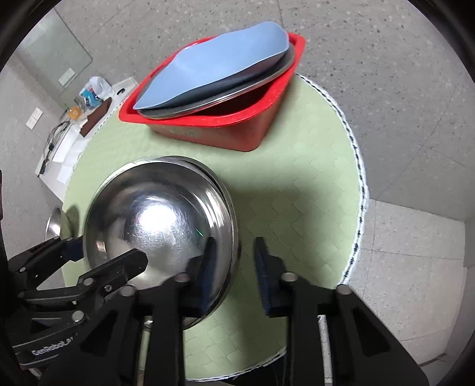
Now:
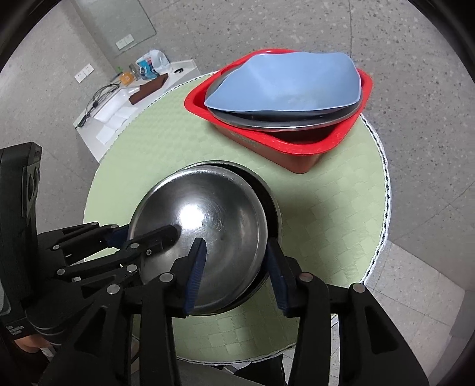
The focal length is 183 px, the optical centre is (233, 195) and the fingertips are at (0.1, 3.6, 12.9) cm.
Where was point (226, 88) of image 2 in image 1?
[154, 87]
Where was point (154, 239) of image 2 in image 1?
[114, 271]
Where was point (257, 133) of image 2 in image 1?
[186, 118]
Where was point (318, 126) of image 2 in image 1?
[248, 90]
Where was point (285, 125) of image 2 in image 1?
[212, 99]
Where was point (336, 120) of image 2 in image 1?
[267, 78]
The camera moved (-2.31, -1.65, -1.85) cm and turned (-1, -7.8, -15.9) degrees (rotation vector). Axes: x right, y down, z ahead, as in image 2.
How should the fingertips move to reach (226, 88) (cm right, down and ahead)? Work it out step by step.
Match in image 1: (154, 87)
Lens distortion: too large to triangulate
Estimated depth ≈ 21.0 cm
Right of the camera ≈ -0.9 cm
Down from the camera ≈ -14.0 cm
Offset = (right, down, depth) - fingertips = (-0.9, -14.0, 21.0) - (0.1, 3.6, 12.9) = (-1.0, -17.6, 8.1) cm
Between the fingers? no
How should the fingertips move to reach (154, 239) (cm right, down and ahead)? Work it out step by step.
Match in image 1: (114, 271)
Lens distortion: too large to triangulate
Estimated depth ≈ 13.7 cm
Right of the camera ≈ -6.5 cm
Down from the camera ≈ 3.6 cm
Offset = (right, down, depth) - fingertips = (-6.5, 3.6, 13.7) - (0.1, 3.6, 12.9) = (-6.6, 0.0, 0.8) cm
Between the fingers? no
